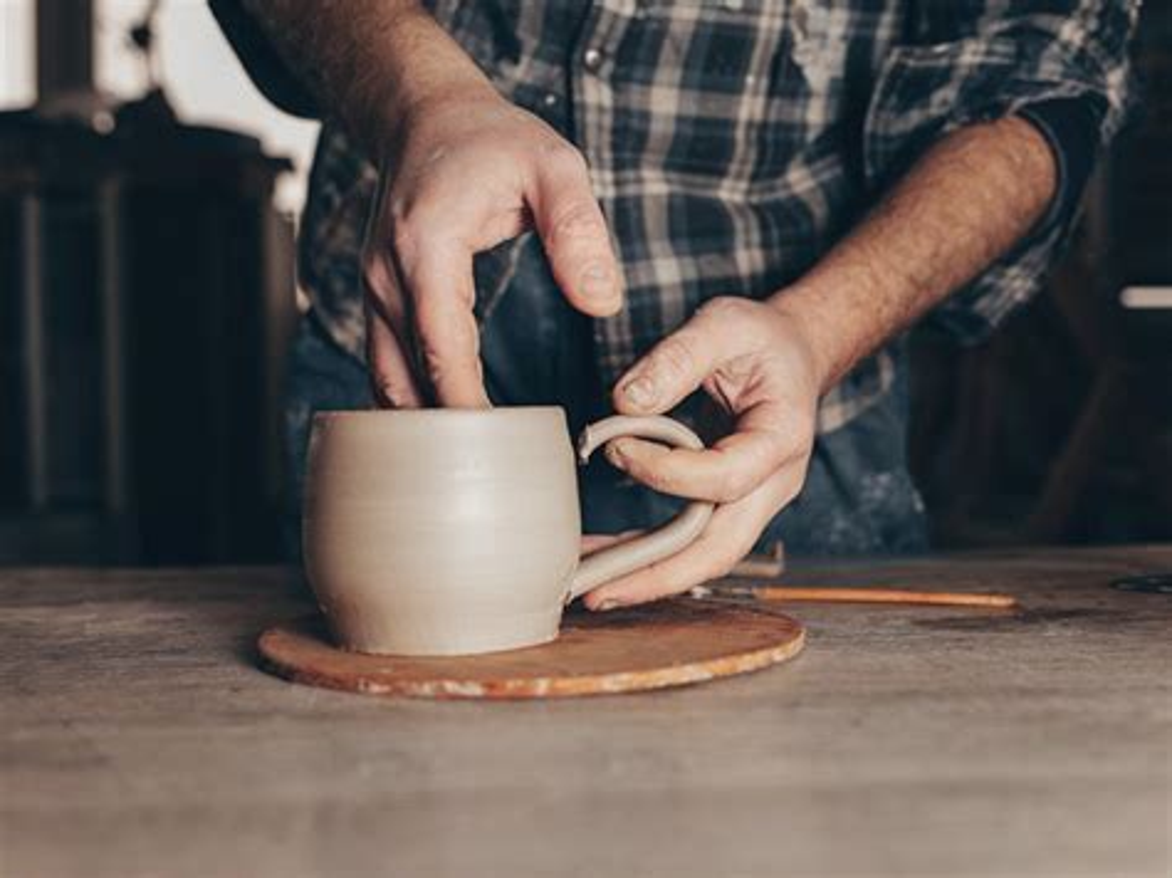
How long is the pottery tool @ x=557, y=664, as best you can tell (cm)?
18.6cm.
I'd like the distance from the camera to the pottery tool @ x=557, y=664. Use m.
0.874m.
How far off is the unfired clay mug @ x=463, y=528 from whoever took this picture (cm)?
88.9cm.
